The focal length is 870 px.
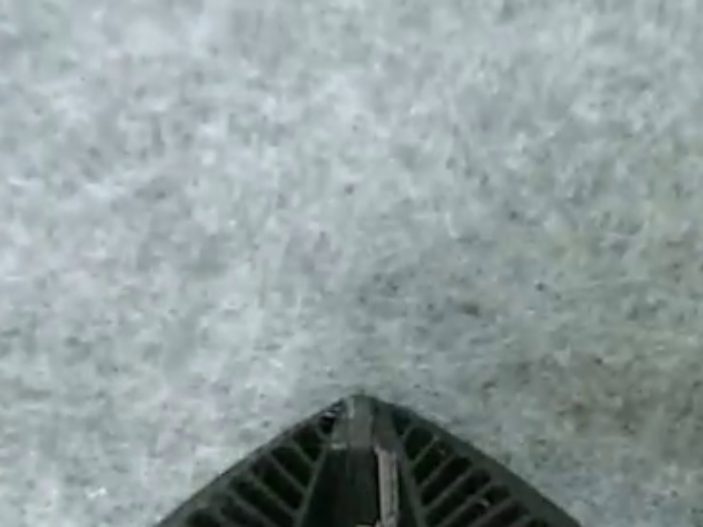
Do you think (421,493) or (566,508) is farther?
(566,508)

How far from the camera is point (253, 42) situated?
106mm

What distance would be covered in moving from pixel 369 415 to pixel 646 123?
0.05 m

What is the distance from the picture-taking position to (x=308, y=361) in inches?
4.65

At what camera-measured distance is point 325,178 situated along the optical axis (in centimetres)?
11.1

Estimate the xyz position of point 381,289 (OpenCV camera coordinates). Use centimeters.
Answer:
(0.4, 0.3, 11.5)

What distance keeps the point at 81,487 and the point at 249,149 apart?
55 mm

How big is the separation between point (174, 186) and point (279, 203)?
13 millimetres

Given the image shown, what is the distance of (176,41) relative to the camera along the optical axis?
107mm

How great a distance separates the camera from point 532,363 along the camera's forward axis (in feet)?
0.38

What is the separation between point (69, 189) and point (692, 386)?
0.285ft

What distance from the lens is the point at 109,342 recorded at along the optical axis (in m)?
0.12

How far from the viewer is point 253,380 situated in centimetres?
11.9

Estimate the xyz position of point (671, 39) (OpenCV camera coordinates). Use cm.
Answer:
(3.9, -2.7, 10.4)

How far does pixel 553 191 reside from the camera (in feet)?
0.36

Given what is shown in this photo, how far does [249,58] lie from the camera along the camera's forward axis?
107mm

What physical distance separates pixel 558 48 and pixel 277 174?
0.04 meters

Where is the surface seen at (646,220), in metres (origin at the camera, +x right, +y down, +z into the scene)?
(0.038, -0.006, 0.111)
